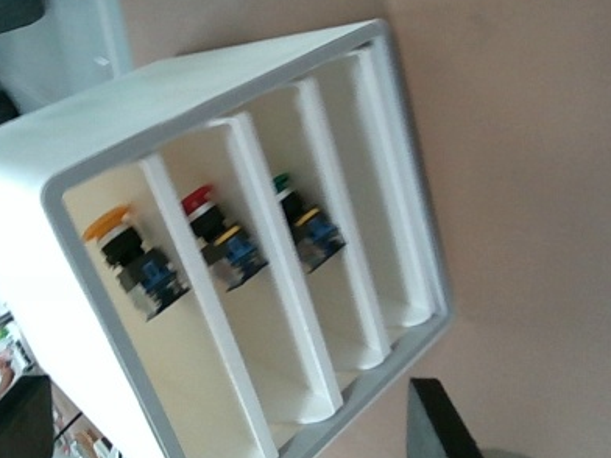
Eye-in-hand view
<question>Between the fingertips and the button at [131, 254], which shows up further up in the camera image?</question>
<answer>the button at [131, 254]</answer>
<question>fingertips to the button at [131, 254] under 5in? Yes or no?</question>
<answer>no</answer>
